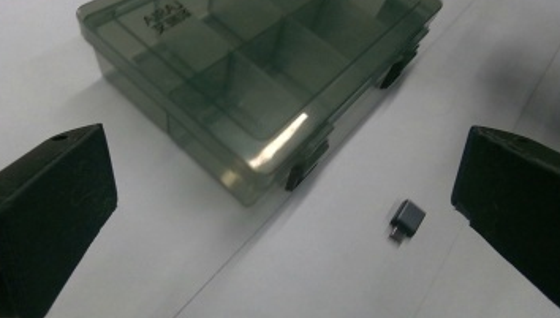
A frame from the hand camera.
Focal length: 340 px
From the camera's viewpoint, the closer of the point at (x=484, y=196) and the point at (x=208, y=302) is the point at (x=484, y=196).
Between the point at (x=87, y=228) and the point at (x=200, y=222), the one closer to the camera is the point at (x=87, y=228).
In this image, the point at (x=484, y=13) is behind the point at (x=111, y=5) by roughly 17 cm.
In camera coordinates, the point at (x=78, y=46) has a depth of 22 cm.
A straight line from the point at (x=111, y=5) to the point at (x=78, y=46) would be 5 cm long.
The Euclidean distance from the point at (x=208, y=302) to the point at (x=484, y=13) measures 37 cm.
